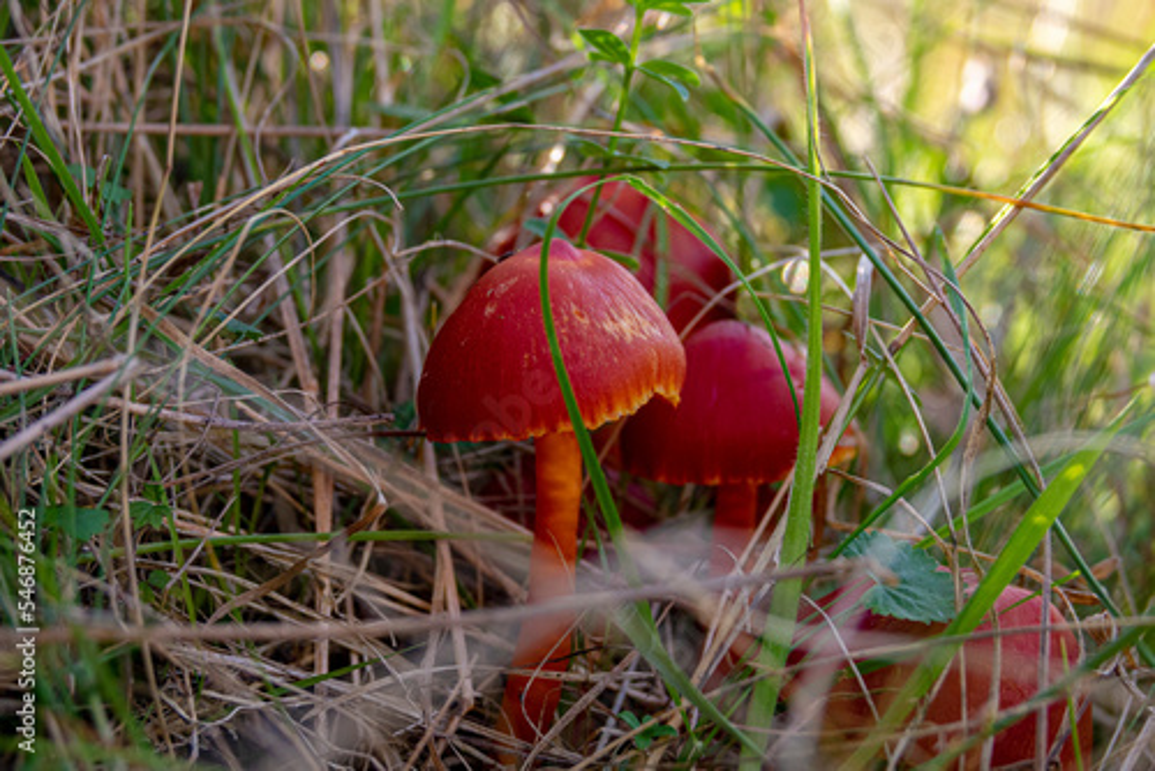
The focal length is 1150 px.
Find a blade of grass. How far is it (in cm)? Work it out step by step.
Pixel: (606, 499)
Opposite edges: (550, 218), (749, 749)
Size in pixels = sqrt((749 - 550)**2 + (749 - 218)**2) = 567 px
True size ~ 7.4 cm
Depth = focal length * true size / size in pixels = 1150 * 7.4 / 567 = 15.0 cm
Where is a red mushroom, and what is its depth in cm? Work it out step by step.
Pixel: (530, 402)
Opposite edges: (525, 739), (557, 241)
Size in pixels = sqrt((557 - 525)**2 + (739 - 241)**2) = 499 px
True size ~ 7.1 cm
Depth = focal length * true size / size in pixels = 1150 * 7.1 / 499 = 16.4 cm
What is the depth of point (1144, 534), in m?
0.226
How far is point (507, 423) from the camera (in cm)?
15.8
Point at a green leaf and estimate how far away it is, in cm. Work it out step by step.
Pixel: (911, 585)
Opposite edges: (858, 539), (950, 619)
Size in pixels = sqrt((950 - 858)**2 + (619 - 539)**2) = 122 px
True size ~ 1.7 cm
Depth = focal length * true size / size in pixels = 1150 * 1.7 / 122 = 16.0 cm
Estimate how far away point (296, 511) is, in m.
0.200
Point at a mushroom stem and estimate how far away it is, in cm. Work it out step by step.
Pixel: (546, 587)
Opposite edges: (509, 760), (567, 432)
Size in pixels = sqrt((567 - 509)**2 + (760 - 432)**2) = 333 px
True size ~ 5.2 cm
Depth = focal length * true size / size in pixels = 1150 * 5.2 / 333 = 18.0 cm
